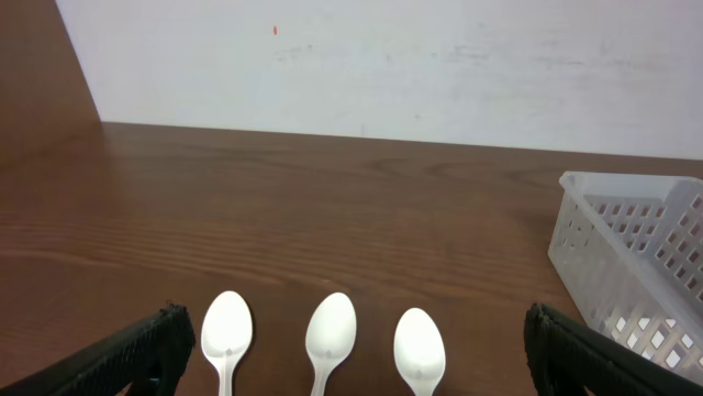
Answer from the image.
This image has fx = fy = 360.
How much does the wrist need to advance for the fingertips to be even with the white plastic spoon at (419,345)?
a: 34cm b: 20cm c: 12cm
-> c
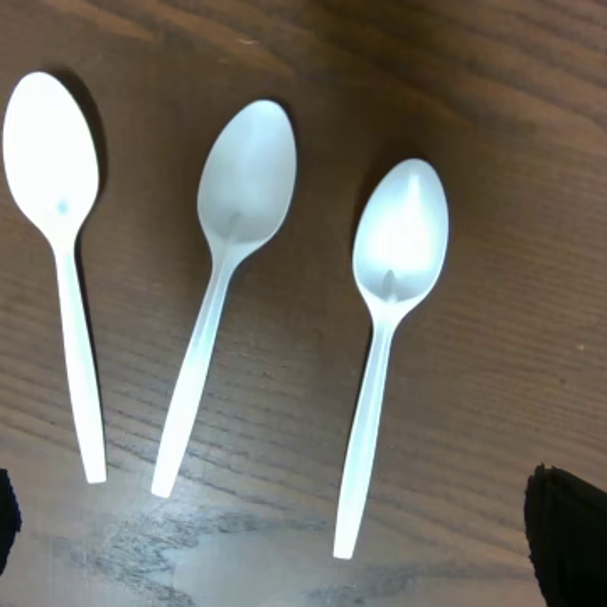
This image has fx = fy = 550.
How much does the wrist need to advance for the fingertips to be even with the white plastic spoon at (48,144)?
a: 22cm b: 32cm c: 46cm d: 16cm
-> d
